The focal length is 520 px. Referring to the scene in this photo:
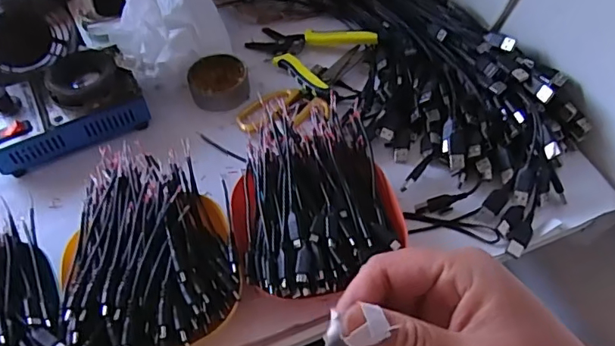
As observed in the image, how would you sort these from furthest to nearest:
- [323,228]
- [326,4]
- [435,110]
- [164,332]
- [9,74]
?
1. [326,4]
2. [9,74]
3. [435,110]
4. [323,228]
5. [164,332]

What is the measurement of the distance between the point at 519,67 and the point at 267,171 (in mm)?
256

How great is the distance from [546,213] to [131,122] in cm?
40.9

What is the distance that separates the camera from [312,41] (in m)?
0.605

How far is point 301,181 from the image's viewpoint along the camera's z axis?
0.432 meters

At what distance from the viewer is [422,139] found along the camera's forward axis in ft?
1.674

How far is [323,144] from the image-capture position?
45.7 cm

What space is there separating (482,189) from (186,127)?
0.301 m

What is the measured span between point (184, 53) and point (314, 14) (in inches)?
7.00

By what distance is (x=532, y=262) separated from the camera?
658 millimetres

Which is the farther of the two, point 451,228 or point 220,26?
point 220,26

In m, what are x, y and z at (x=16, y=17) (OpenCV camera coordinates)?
(-0.307, -0.164, 0.553)

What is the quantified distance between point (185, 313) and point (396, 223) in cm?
17.8

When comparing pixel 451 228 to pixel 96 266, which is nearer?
pixel 96 266

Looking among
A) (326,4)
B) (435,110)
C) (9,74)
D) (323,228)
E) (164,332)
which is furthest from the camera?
(326,4)

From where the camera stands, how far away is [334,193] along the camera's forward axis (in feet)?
1.409

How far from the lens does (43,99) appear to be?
0.523 metres

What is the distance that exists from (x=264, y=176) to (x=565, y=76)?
0.303 meters

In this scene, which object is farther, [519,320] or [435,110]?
[435,110]

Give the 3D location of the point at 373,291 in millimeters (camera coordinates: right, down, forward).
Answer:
(30, 54, 238)

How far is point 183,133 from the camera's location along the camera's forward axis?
1.768ft

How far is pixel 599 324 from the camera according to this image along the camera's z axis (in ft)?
1.872

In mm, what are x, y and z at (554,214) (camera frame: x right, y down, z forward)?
(219, 37, 459)
